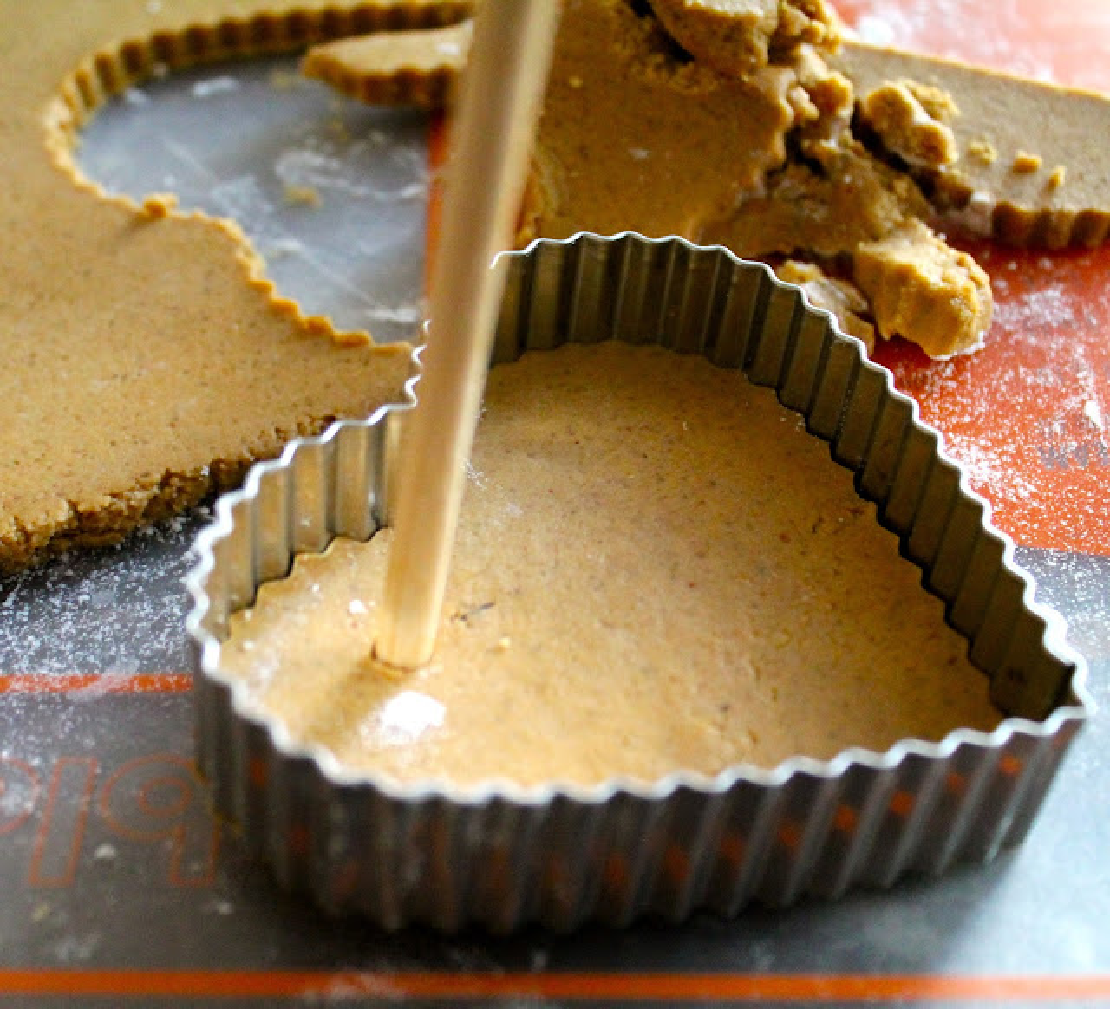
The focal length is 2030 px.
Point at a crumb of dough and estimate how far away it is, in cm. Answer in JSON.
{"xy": [925, 290], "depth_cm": 26.8}
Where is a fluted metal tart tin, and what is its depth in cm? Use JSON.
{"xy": [680, 810], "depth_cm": 19.4}
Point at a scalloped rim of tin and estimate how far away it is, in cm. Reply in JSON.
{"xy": [623, 786], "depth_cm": 19.0}
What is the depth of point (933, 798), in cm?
20.3
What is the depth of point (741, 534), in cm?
23.7
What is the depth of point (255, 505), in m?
0.22
